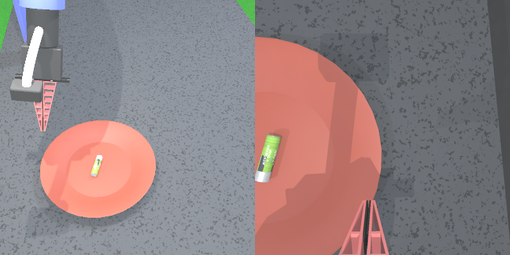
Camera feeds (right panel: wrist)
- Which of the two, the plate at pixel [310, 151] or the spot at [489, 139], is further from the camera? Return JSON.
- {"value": "spot at [489, 139]"}
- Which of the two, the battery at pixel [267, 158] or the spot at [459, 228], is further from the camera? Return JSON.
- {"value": "spot at [459, 228]"}
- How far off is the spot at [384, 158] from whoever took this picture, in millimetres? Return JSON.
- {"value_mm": 252}
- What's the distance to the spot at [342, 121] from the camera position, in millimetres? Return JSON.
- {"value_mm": 236}
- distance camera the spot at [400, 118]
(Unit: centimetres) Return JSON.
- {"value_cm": 25.7}
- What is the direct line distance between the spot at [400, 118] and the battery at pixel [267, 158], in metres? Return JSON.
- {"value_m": 0.159}
